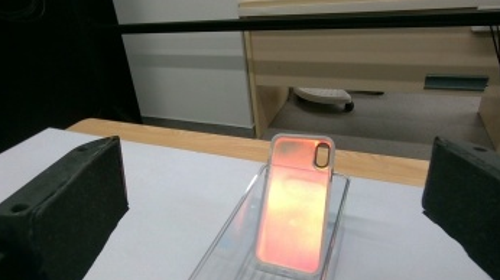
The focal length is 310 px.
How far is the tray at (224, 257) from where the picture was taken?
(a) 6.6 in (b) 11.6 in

(b) 11.6 in

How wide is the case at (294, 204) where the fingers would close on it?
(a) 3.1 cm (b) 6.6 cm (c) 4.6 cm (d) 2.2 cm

(b) 6.6 cm

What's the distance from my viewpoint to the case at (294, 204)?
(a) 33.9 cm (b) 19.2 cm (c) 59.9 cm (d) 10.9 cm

(a) 33.9 cm

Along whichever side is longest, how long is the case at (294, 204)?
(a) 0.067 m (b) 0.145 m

(b) 0.145 m

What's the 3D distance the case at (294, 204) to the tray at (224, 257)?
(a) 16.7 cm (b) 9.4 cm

(b) 9.4 cm

